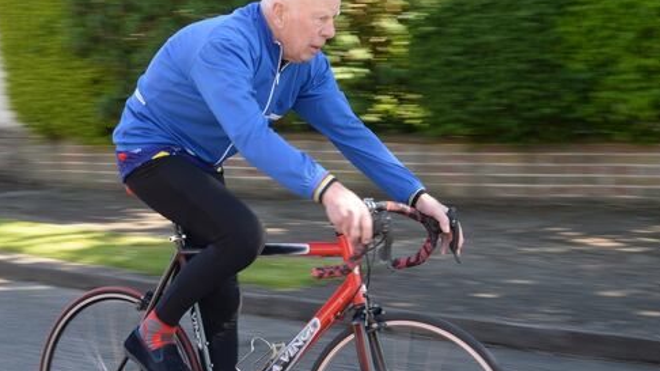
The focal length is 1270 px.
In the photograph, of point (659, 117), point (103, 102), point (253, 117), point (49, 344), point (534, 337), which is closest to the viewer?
point (253, 117)

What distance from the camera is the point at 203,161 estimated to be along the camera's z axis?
13.9 feet

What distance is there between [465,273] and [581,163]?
3160mm

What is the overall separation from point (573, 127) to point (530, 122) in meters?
0.39

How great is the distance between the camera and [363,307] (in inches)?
151

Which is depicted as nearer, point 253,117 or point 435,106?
point 253,117

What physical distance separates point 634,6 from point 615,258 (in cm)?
290

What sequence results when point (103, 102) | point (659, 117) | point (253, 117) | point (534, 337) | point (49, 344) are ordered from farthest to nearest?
1. point (103, 102)
2. point (659, 117)
3. point (534, 337)
4. point (49, 344)
5. point (253, 117)

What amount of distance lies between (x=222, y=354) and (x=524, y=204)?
23.8 feet

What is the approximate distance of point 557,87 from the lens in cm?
1088

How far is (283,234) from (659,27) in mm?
3537

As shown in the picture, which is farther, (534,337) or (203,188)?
(534,337)

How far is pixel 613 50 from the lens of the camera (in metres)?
10.7

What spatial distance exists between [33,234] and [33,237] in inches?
5.7

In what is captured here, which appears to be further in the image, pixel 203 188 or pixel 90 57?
pixel 90 57

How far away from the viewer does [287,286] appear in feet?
25.5

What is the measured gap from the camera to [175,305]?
4133 mm

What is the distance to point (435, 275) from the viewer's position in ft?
26.9

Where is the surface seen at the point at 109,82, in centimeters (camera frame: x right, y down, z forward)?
(-239, -112, 1376)

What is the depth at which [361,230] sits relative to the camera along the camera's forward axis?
3.48 meters

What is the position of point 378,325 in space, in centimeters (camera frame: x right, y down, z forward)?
(14, 42, 377)

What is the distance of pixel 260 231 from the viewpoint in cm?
406

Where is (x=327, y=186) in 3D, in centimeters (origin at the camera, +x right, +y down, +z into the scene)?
(-1, 0, 354)
